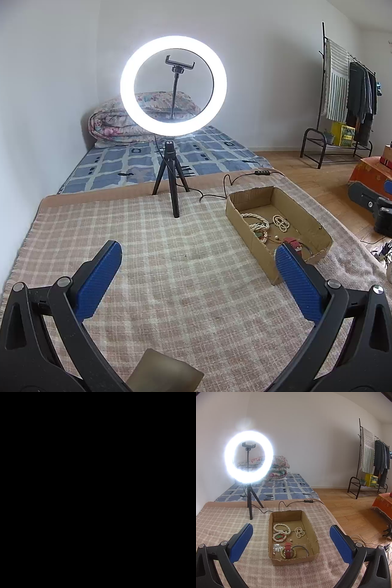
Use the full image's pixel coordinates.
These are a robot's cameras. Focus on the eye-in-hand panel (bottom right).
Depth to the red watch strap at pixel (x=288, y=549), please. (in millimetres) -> 254
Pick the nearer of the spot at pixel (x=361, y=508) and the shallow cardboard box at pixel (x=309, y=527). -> shallow cardboard box at pixel (x=309, y=527)
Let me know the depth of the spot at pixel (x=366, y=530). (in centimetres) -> 76.3
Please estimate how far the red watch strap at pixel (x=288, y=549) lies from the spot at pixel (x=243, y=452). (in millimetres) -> 1679
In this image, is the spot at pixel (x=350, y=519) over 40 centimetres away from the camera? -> yes
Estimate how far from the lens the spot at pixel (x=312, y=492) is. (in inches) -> 35.3
